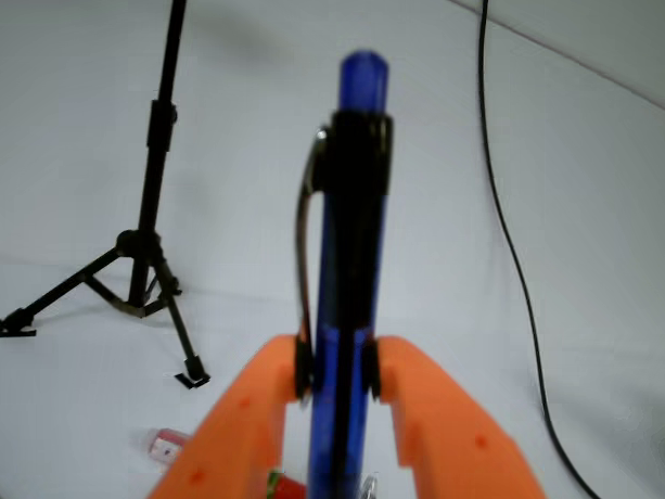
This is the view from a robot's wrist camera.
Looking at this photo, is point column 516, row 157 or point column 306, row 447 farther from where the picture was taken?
Point column 516, row 157 is the farther one.
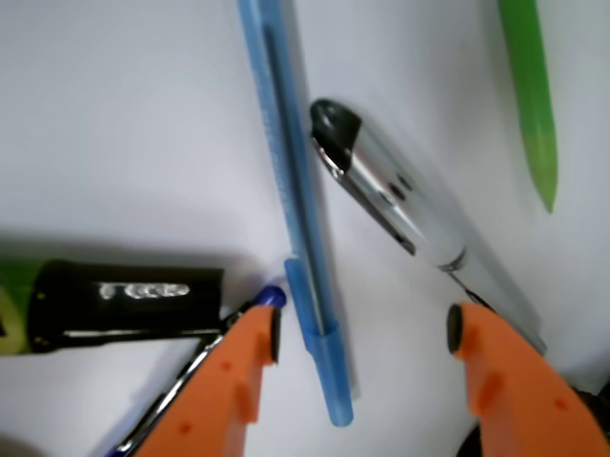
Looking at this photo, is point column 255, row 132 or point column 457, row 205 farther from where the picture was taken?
Point column 457, row 205 is the farther one.
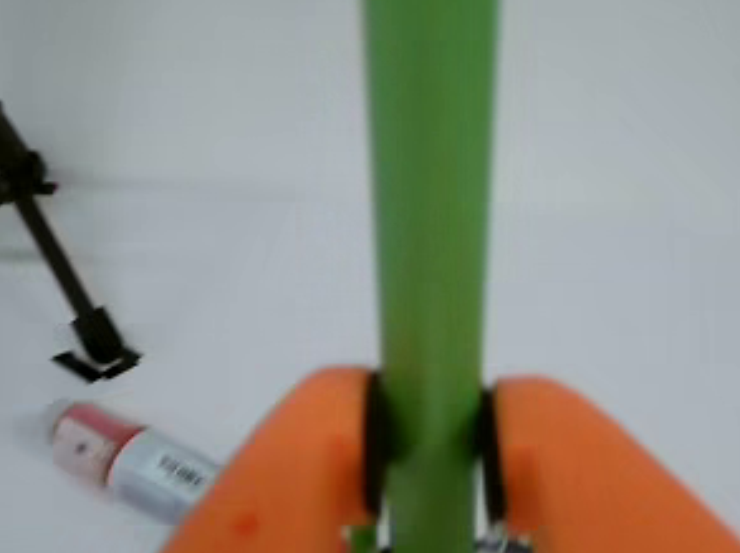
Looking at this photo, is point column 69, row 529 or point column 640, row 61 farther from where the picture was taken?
Point column 640, row 61 is the farther one.
